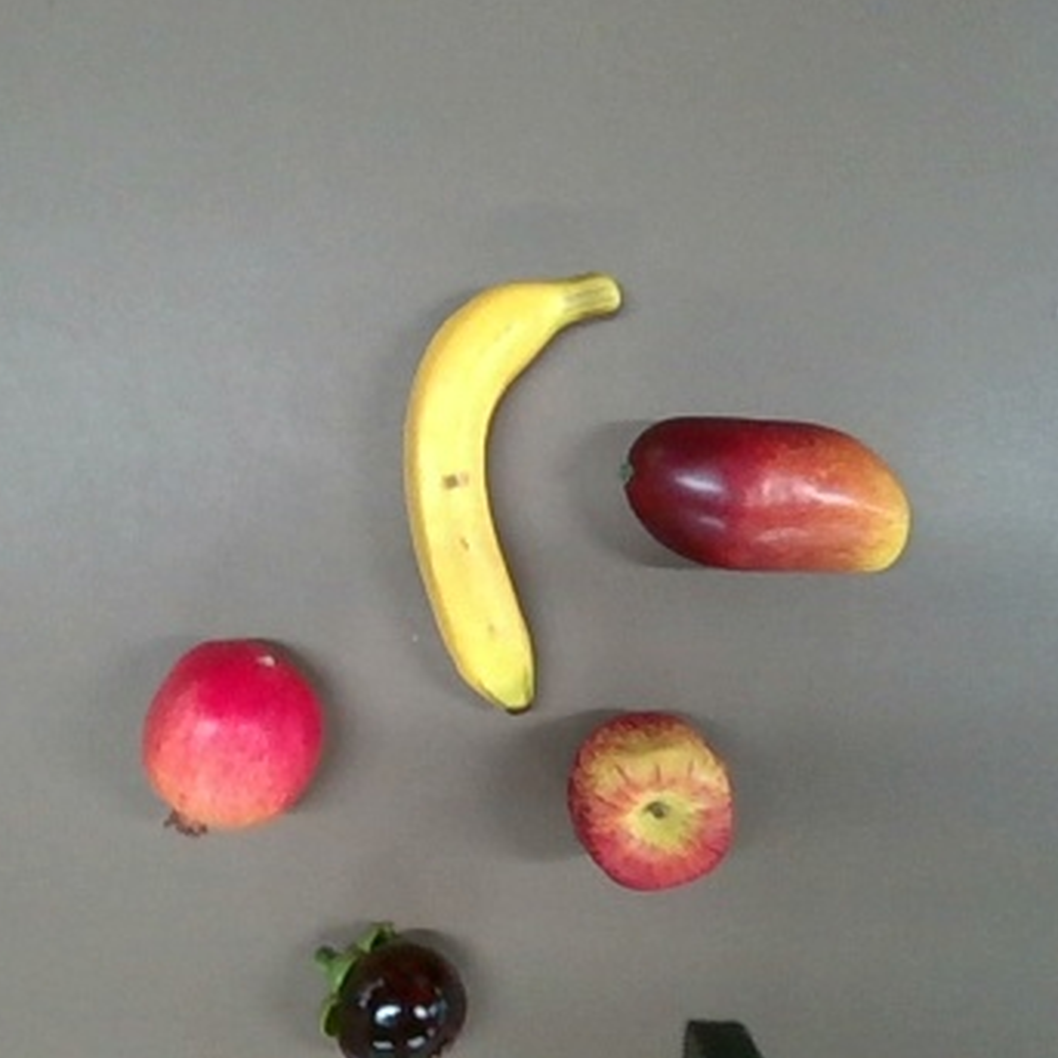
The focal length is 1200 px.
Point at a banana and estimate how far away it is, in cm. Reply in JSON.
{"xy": [495, 337], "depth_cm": 50.0}
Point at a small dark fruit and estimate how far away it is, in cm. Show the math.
Pixel: (399, 1004)
Edges: (324, 1029), (458, 974)
Size in the image = sqrt((458 - 324)^2 + (1029 - 974)^2) = 145 px
True size ≈ 6.6 cm
Depth = focal length * true size / size in the image = 1200 * 6.6 / 145 = 54.6 cm
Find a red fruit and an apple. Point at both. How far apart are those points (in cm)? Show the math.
Red fruit: pixel (232, 732), depth ≈ 48.8 cm
Apple: pixel (652, 785), depth ≈ 49.0 cm
Offset across the image ≈ 17.3 cm
Depth offset = 49.0 - 48.8 = 0.2 cm
Total distance = sqrt(offset across the image^2 + depth offset^2) = sqrt(17.3^2 + 0.2^2) = 17.3 cm
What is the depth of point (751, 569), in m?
0.505
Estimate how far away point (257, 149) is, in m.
0.525
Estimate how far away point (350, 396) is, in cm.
53.7
